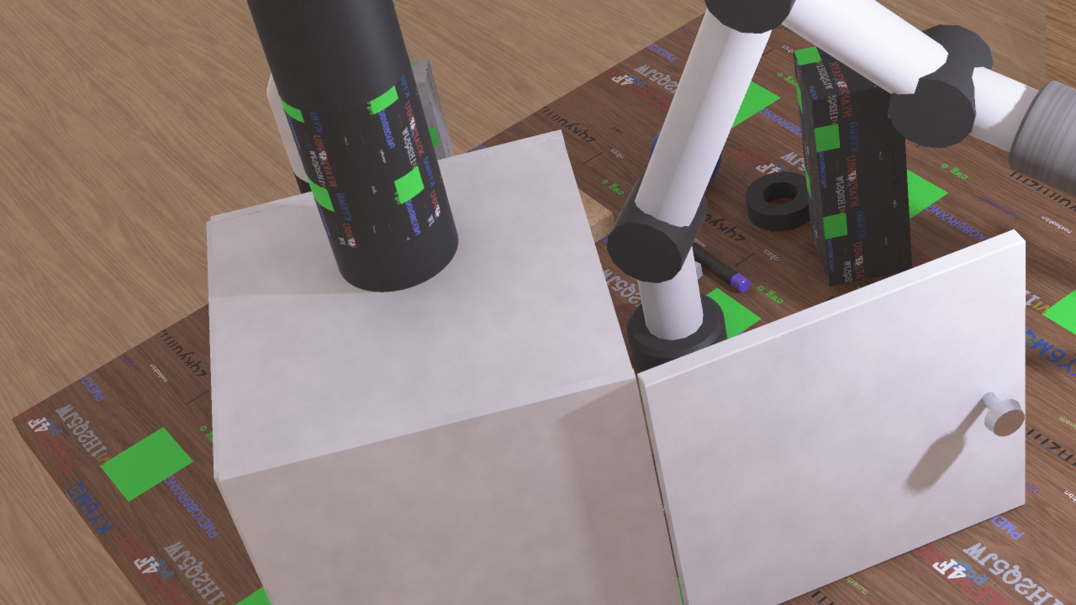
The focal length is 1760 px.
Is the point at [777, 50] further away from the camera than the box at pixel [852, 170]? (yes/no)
Yes.
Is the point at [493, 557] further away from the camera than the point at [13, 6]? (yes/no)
No.
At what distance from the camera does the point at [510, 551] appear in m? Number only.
1.20
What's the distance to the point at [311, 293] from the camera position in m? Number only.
1.23
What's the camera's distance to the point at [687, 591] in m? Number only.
1.24
